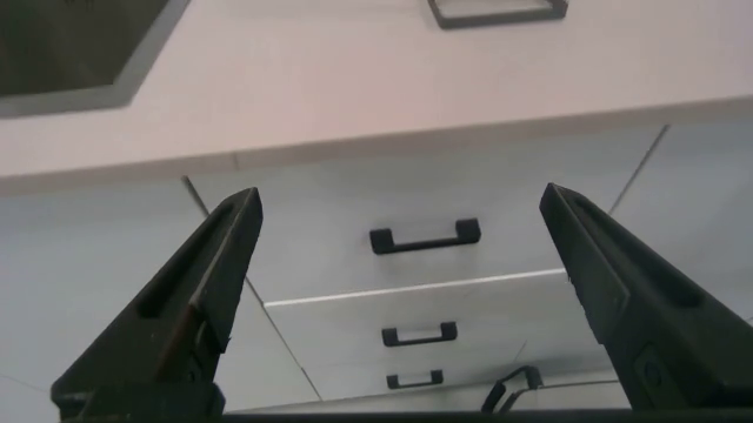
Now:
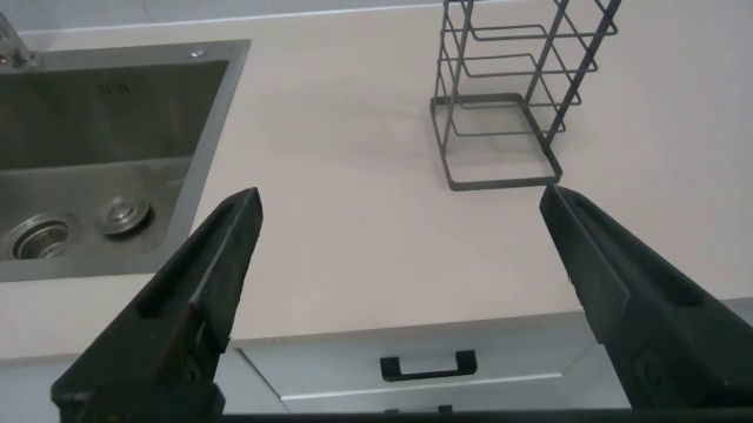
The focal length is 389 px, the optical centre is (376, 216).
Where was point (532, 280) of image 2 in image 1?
[539, 86]
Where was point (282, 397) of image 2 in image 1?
[266, 304]
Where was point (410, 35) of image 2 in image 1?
out of view
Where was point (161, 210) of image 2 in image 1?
hidden
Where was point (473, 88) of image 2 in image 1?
out of view
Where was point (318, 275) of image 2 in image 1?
[288, 94]
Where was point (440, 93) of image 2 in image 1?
out of view
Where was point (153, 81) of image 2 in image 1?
out of view
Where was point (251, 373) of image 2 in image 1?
hidden
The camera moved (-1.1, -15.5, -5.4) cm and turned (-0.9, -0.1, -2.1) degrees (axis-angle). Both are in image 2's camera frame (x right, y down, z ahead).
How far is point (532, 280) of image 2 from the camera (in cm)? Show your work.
Same point in image 1: (539, 86)
Lens distortion: small
Without the rotation = (539, 86) rotated by (0.9, 0.1, 2.1) degrees = (545, 85)
Parallax in y = 85 - 280 = -195 px
Pixels from centre = 85 - 216 = -131 px
Depth = (focal length * move down - pixels from centre * move ahead) / parallax = (389 * (-15.5) - (-131) * (-5.4)) / (-195) = (-6029.5 - 707.4) / (-195) = -6736.9 / (-195) = 34.5 cm
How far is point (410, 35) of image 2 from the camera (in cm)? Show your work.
Same point in image 1: out of view, so can't triangulate
Depth ~ 65.9 cm
